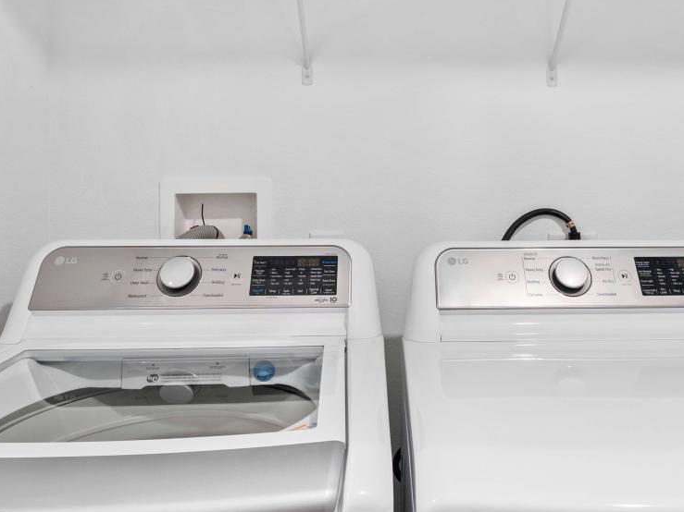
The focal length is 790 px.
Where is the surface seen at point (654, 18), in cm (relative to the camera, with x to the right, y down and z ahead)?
(71, -54, 167)

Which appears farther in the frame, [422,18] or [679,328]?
[422,18]

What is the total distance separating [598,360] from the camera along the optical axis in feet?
4.36

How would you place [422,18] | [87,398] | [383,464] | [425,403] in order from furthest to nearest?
[422,18]
[87,398]
[425,403]
[383,464]

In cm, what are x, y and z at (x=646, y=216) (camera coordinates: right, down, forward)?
(70, -9, 174)

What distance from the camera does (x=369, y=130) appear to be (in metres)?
1.74

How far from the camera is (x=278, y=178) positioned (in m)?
1.76

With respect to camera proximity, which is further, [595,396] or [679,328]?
[679,328]

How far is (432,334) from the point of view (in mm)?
1446

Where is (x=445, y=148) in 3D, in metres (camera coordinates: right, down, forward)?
(0.24, -0.24, 1.74)

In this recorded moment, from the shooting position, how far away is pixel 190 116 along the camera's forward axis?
5.75ft

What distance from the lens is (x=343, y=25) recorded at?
5.59 ft

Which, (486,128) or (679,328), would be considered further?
(486,128)

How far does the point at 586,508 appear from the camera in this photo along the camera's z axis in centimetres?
83

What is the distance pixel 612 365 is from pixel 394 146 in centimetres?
70

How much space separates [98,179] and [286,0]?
1.87 feet

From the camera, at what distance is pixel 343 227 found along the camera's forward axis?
5.82 ft

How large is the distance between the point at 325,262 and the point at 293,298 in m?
0.09

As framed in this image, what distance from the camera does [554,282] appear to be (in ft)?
4.80

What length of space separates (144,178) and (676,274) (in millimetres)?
1131

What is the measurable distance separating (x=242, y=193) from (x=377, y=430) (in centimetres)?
89

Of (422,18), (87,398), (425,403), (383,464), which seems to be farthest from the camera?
(422,18)

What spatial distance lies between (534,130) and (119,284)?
0.92 m
